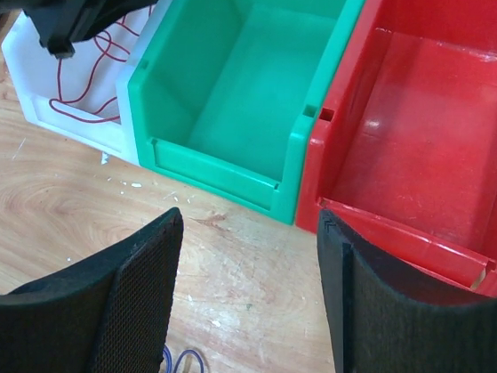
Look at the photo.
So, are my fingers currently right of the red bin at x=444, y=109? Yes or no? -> No
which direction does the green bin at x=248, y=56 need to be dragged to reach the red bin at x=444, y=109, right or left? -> Right
